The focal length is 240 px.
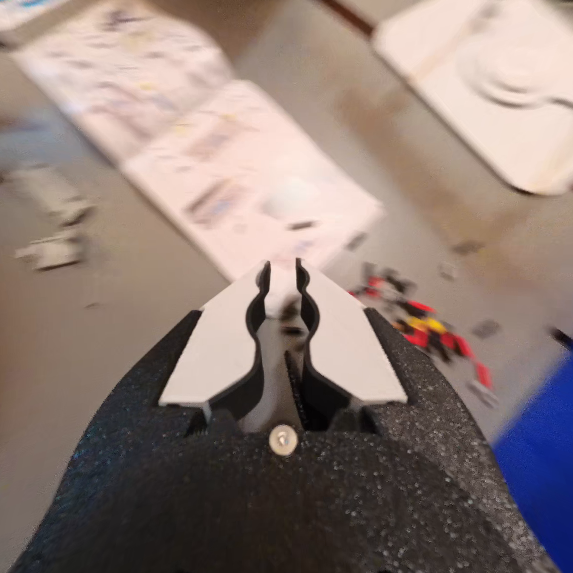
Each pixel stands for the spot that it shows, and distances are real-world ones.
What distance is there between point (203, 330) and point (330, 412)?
4.9 cm

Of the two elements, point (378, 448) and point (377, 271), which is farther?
point (377, 271)

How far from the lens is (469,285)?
0.19 meters

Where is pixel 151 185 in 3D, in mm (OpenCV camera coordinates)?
(-109, -82, 194)

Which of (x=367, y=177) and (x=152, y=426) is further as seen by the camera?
(x=367, y=177)

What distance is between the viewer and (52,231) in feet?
0.65

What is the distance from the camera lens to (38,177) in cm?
20.1

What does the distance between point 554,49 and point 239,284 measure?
1.223 feet

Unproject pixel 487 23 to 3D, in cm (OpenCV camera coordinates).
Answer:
(19.6, -25.5, 23.4)

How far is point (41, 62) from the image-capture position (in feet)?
0.76

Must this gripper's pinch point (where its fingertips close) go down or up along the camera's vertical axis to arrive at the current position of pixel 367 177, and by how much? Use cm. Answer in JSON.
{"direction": "up", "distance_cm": 8.0}

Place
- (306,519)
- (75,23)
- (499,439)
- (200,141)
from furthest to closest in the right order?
1. (75,23)
2. (200,141)
3. (499,439)
4. (306,519)

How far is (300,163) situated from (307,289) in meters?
0.14

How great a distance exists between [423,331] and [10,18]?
49.9cm

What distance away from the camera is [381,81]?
0.756ft

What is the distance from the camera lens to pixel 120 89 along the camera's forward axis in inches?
7.91

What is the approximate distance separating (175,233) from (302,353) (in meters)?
0.14

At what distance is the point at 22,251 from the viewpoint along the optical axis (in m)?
0.19

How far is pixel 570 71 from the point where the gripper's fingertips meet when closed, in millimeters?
328

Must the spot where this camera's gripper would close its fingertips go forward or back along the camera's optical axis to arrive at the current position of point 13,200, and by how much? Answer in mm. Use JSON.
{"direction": "forward", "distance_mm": 51}

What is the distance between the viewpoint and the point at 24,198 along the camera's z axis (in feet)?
0.67

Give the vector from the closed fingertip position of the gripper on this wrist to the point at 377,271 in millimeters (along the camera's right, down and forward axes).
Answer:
(73, 3, 39)

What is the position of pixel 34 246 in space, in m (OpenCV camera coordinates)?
(-0.203, -0.033, 0.194)

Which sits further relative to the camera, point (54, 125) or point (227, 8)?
point (227, 8)

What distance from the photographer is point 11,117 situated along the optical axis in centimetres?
22.1

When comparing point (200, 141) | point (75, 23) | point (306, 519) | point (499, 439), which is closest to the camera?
point (306, 519)

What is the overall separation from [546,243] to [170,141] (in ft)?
1.05
